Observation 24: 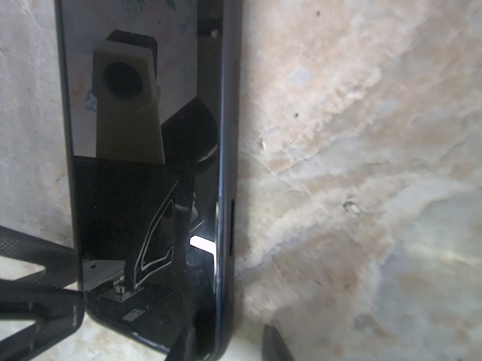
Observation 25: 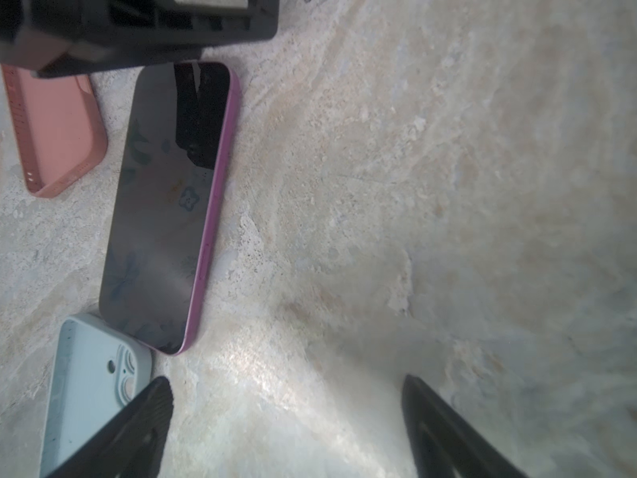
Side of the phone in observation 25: left.
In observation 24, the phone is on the left.
